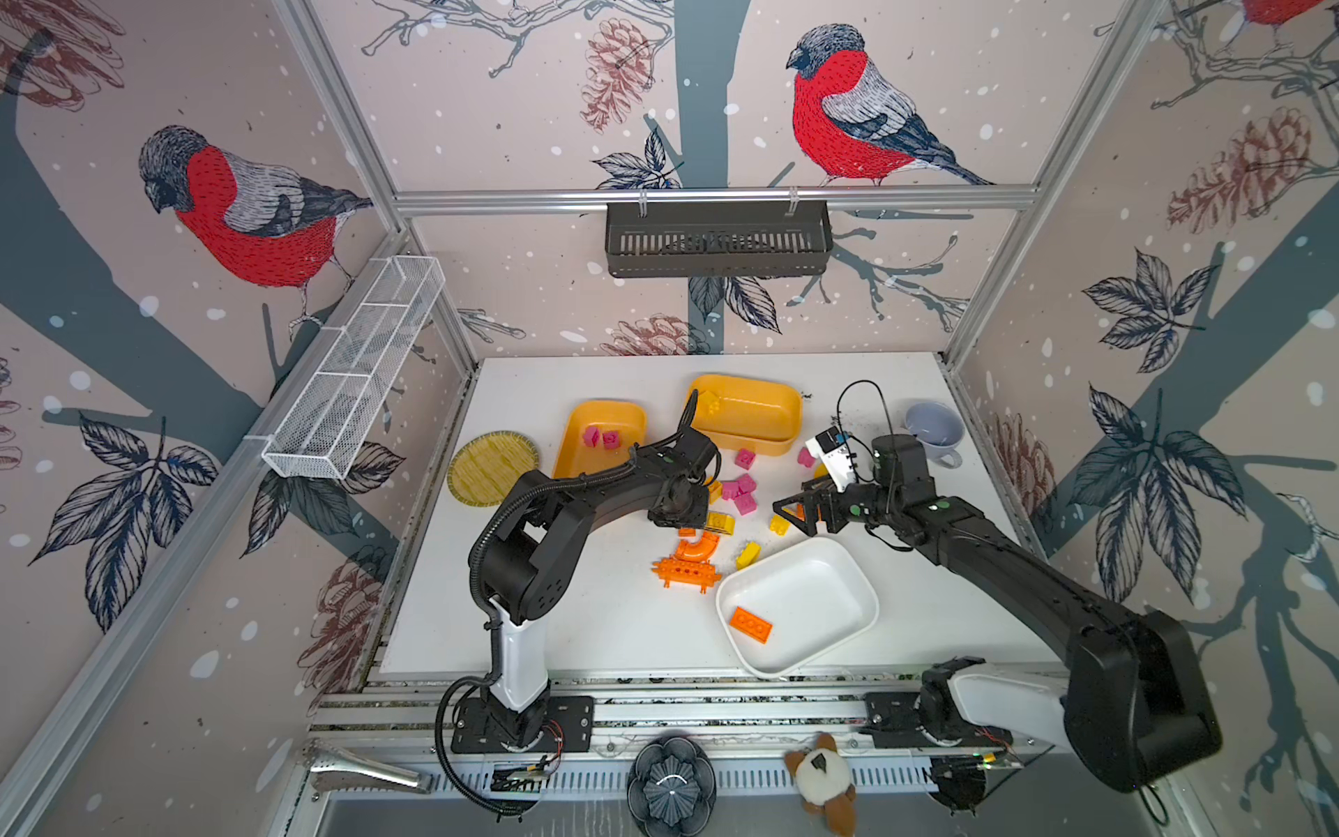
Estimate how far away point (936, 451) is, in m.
0.996
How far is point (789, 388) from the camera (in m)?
1.127
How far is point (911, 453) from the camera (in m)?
0.664
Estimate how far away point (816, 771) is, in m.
0.678
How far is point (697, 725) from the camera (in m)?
0.754
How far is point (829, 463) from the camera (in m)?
0.763
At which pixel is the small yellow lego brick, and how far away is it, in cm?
(749, 555), 89.2 cm
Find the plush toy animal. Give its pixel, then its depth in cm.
(821, 773), 67.6 cm
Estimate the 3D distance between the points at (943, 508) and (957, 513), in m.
0.017
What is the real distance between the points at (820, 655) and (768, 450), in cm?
41.0
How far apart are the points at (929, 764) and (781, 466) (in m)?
0.523
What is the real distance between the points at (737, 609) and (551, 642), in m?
0.309
